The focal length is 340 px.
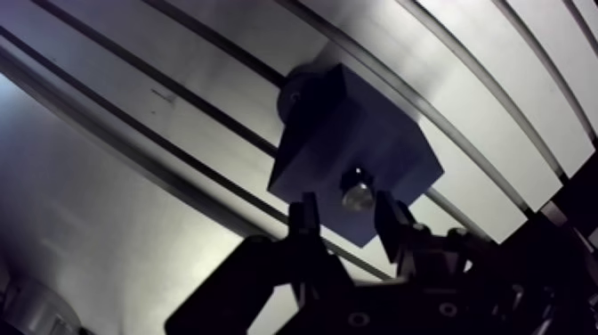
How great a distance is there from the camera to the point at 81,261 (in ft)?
1.165

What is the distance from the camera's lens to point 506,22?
0.622 ft

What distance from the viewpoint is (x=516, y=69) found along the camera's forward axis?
205mm

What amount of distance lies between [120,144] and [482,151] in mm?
309

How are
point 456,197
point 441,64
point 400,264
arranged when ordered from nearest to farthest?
1. point 400,264
2. point 441,64
3. point 456,197

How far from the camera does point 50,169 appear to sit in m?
0.286

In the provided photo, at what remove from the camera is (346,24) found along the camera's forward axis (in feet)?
0.687

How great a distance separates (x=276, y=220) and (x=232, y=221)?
3.9 cm

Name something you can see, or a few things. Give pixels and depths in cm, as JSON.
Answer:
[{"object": "block", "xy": [356, 134], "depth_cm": 17.5}]

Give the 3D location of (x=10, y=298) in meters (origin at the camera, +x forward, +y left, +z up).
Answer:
(0.376, 0.431, -0.198)

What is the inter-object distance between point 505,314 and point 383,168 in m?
0.108

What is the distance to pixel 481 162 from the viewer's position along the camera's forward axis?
0.257m

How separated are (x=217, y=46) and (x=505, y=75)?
0.213m

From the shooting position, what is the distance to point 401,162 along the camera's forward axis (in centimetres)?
18.1

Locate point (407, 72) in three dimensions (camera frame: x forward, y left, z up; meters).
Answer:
(0.221, -0.085, 0.069)

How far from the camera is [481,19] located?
0.631 ft

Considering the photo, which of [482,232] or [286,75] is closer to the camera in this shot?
[286,75]

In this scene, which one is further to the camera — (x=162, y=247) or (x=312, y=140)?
(x=162, y=247)
